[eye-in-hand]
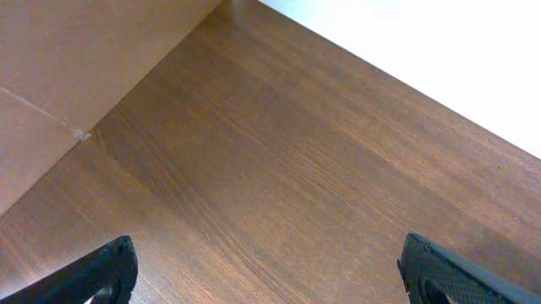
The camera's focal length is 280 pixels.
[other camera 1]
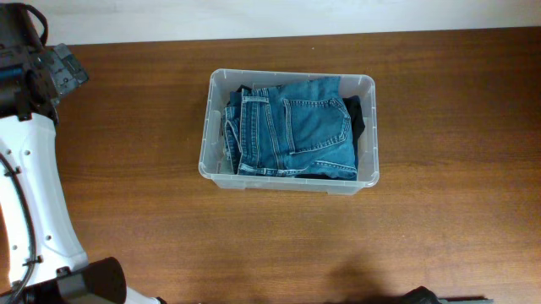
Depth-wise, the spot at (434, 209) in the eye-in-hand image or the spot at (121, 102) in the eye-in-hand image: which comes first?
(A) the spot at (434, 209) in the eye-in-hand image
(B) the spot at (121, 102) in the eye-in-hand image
(A)
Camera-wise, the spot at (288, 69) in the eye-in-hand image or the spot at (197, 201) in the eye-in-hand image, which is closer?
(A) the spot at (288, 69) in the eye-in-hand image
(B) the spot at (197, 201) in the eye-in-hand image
(B)
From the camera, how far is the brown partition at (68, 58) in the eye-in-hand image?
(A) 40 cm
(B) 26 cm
(A)
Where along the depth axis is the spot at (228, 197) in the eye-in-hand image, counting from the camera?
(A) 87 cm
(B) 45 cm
(B)
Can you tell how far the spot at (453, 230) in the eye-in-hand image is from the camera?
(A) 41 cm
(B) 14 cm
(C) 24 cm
(A)
